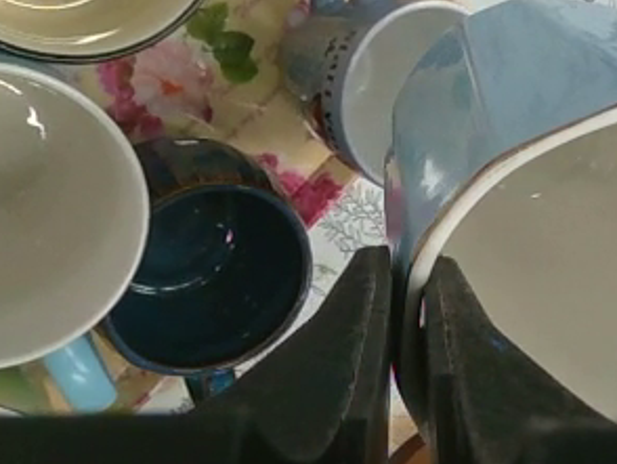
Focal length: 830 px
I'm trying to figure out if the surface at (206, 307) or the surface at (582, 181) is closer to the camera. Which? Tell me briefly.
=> The nearer one is the surface at (582, 181).
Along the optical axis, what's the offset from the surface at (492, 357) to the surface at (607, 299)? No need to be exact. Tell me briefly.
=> The gap is 82 mm.
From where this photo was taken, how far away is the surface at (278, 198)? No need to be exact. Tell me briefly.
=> Roughly 298 mm from the viewpoint.
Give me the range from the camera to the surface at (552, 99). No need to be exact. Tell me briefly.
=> Looks like 124 mm.
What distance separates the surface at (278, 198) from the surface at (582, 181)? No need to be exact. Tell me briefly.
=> 138 mm
